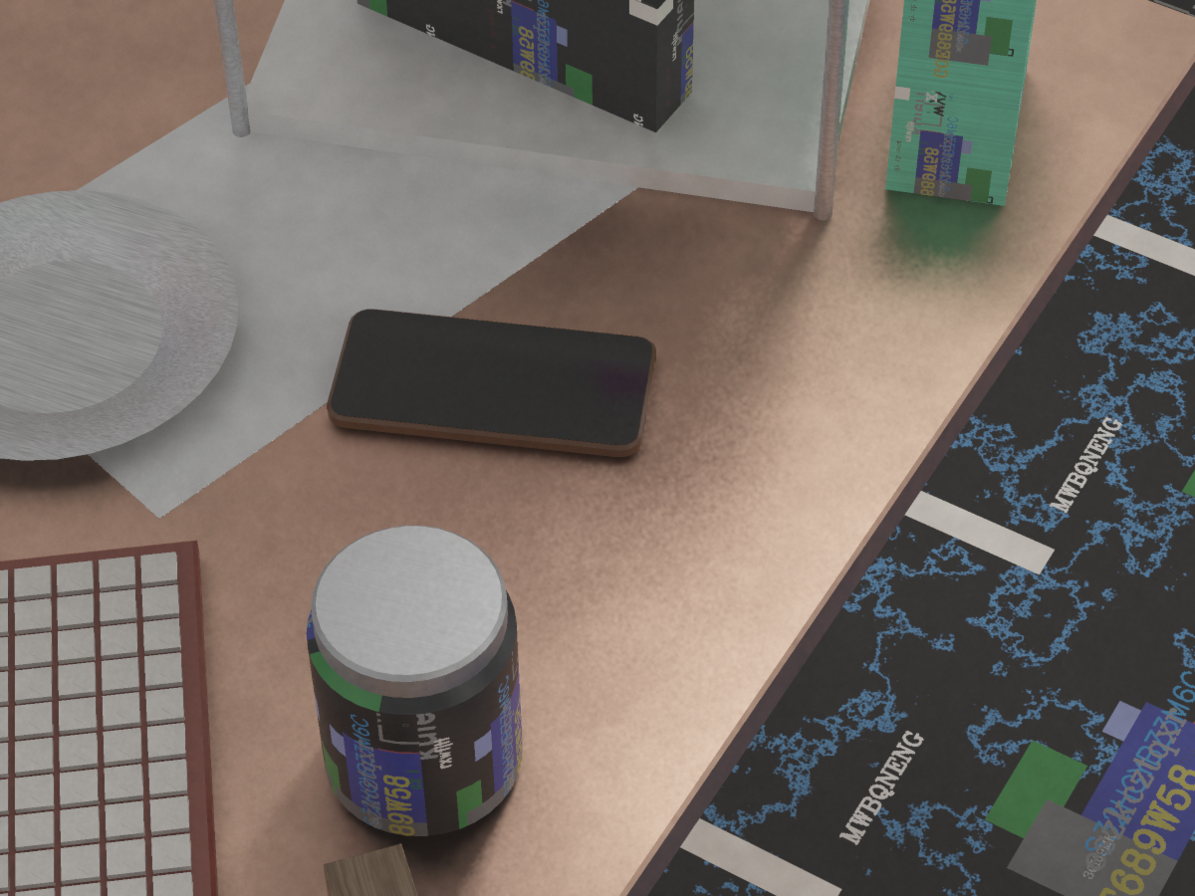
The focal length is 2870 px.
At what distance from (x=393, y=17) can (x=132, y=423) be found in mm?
304

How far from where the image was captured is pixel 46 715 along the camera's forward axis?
1249 mm

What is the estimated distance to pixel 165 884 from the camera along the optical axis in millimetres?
1194

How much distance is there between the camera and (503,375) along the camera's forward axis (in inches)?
54.52

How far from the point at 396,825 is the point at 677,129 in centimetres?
44.0

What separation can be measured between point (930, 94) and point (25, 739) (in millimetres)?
541

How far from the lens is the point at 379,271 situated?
1.441 metres

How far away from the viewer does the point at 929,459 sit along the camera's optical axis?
4.507ft

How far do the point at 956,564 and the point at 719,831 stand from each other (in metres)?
0.309

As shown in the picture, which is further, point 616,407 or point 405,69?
point 405,69

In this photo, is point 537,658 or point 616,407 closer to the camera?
point 537,658

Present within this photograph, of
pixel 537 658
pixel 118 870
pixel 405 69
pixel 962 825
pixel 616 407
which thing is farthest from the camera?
pixel 962 825

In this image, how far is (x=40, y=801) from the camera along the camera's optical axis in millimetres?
1220

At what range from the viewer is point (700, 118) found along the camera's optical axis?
58.64 inches

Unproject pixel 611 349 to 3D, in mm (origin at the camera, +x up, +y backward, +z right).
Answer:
(48, -1395, 7)

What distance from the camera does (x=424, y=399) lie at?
4.512 ft

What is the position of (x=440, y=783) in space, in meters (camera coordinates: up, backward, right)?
(-0.139, -1.192, -0.065)
